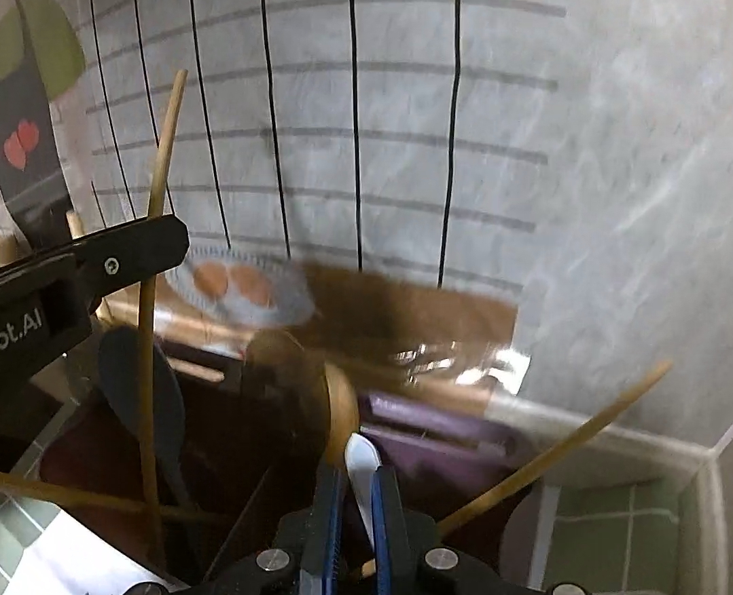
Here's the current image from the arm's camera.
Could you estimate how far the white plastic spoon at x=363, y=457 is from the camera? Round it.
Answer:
About 12 cm
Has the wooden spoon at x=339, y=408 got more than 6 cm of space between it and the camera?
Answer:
Yes
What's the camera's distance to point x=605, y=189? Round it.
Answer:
About 14 cm
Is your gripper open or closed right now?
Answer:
Nearly closed
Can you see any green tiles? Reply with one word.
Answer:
Yes
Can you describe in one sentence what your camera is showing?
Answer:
My gripper is reaching down to a white utensil in a dark purplish holder with wooden and grey utensils, in front of a grey marbled wall with a picture of a rack and eggs.
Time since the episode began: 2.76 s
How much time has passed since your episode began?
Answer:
2.76 s
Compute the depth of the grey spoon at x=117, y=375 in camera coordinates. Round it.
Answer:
About 14 cm
